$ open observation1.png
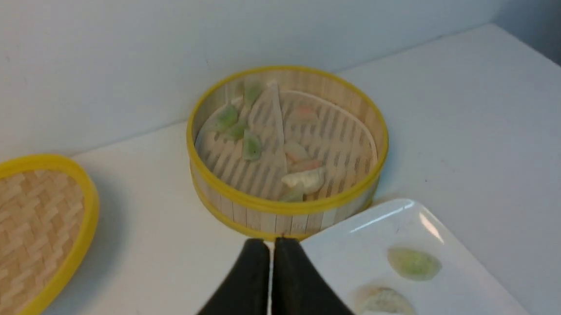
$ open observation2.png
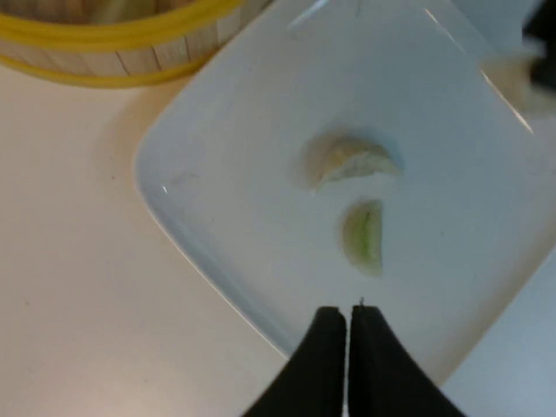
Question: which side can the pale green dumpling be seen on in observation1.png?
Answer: right

